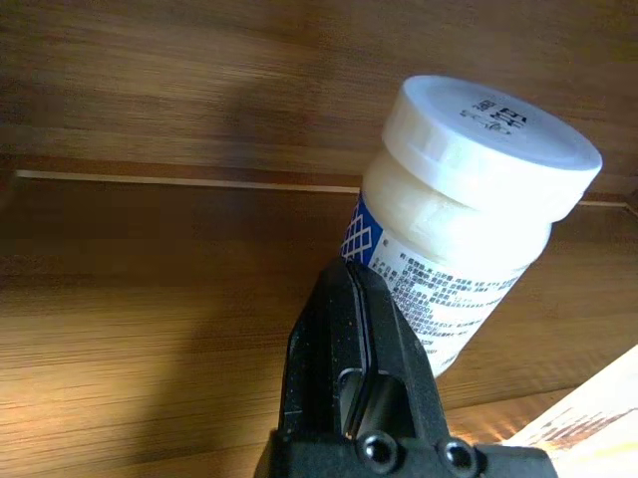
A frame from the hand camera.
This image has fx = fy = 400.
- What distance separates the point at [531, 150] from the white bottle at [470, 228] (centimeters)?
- ~2.1 centimeters.
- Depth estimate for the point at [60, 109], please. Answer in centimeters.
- ~19.8 centimeters.
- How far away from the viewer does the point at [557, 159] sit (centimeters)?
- ~8.4 centimeters.
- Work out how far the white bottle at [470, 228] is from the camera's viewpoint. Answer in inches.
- ~3.6 inches.
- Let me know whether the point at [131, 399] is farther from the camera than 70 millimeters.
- Yes.
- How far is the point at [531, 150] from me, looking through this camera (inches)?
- ~3.3 inches.
